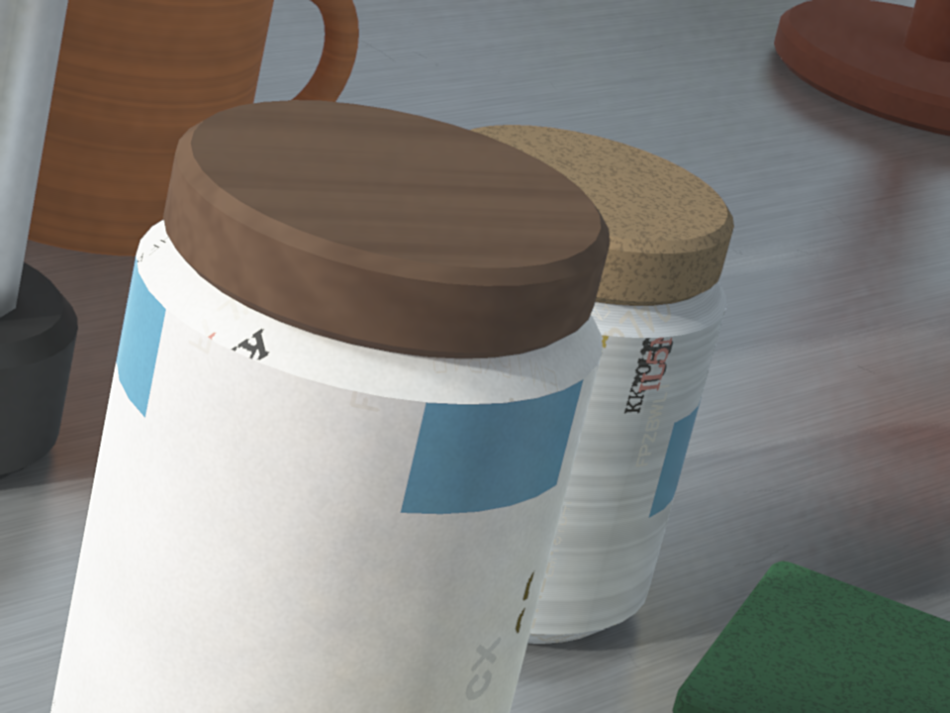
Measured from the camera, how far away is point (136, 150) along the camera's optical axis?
0.796 m

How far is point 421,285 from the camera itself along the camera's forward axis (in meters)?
0.439

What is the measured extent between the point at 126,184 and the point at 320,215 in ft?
1.177

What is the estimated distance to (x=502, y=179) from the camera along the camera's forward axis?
480 millimetres

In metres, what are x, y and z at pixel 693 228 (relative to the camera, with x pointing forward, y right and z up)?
(0.635, 0.046, 0.027)

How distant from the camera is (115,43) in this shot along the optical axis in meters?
0.782

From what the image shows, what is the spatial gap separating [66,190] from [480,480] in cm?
36.5

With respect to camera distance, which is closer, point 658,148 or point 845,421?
point 845,421

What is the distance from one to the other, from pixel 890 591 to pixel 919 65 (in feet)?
1.340

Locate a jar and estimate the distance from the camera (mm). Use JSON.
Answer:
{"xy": [336, 422], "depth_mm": 445}

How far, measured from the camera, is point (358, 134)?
1.589 ft

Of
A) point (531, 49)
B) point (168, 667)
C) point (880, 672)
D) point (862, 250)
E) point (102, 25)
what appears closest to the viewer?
point (168, 667)

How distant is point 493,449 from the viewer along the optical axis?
0.453 m

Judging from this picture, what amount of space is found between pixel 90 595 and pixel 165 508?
2.9cm

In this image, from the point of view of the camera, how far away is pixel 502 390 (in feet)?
1.479

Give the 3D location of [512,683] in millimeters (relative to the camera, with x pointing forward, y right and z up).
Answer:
(491, 6, -53)

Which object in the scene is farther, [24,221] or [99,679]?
[24,221]

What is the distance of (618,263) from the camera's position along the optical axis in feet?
2.036
